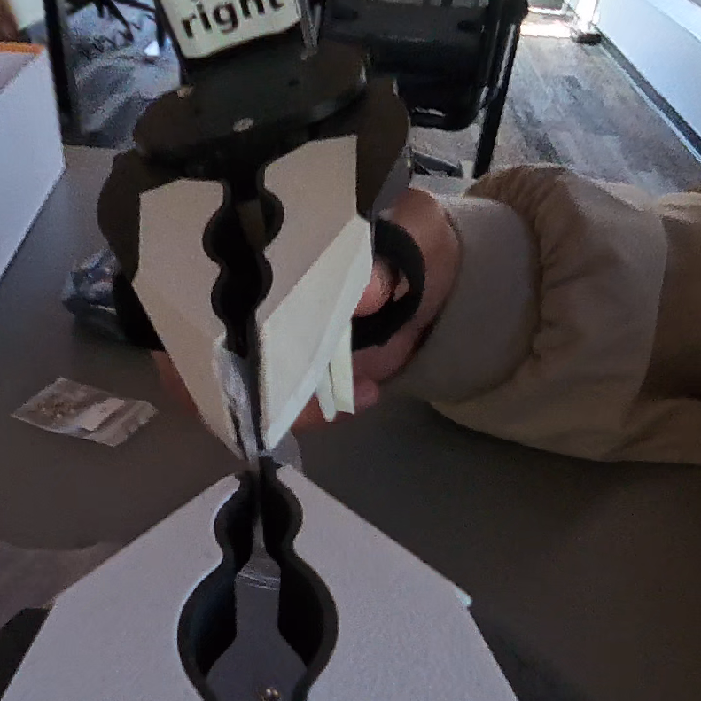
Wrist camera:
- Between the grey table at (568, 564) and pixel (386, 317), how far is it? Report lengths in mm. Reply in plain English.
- The 3D distance between pixel (386, 317) and the grey table at (568, 564) comes to 148 millimetres.
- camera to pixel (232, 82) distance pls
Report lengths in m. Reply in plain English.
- Seen from the camera, pixel (232, 82) lies at a depth of 0.253 metres.
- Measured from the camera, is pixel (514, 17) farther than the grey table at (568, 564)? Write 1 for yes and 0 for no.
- 1
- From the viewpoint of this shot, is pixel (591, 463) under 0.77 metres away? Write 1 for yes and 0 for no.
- 1
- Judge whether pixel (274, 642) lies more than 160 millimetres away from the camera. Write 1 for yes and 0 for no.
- 1
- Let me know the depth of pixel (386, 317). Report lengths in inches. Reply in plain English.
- From where the picture was taken, pixel (386, 317) is about 9.3 inches away.
